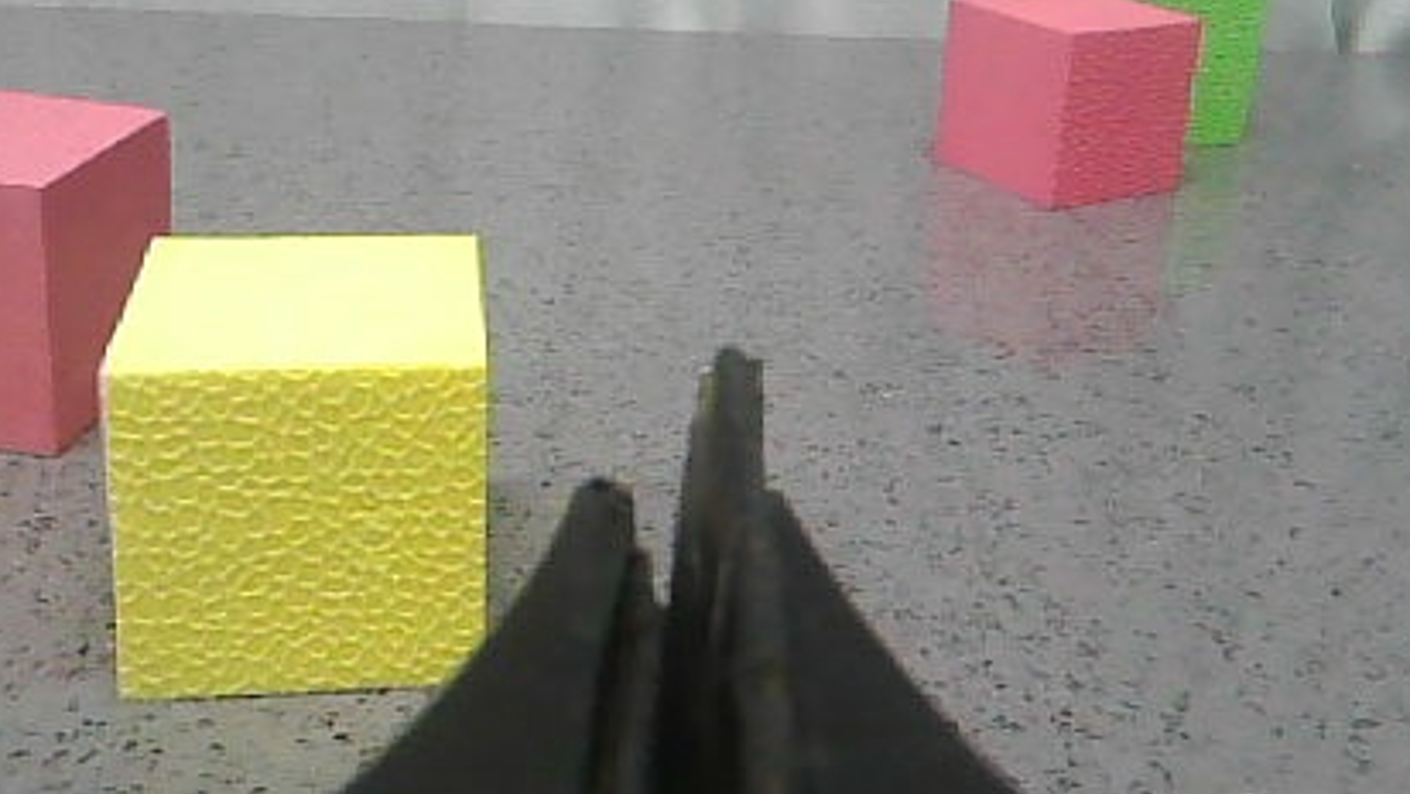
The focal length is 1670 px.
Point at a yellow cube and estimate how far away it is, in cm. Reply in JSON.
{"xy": [292, 378], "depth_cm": 26.4}
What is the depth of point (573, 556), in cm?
10.9
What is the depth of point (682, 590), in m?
0.115
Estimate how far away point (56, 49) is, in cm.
69.5
